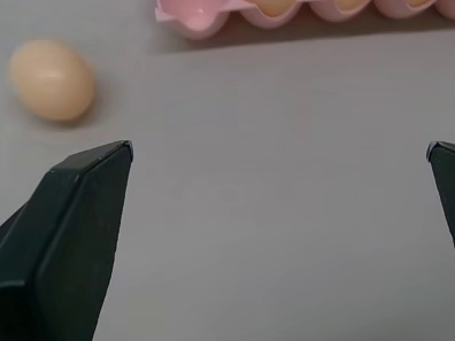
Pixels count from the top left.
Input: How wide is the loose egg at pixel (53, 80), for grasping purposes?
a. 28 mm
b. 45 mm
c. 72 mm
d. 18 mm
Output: b
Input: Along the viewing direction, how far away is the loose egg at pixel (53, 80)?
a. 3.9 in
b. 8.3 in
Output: b
